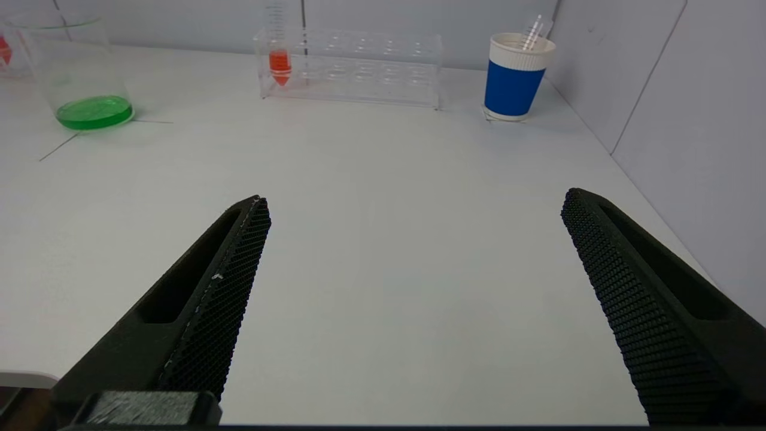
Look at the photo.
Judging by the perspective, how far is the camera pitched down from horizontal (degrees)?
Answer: 39 degrees
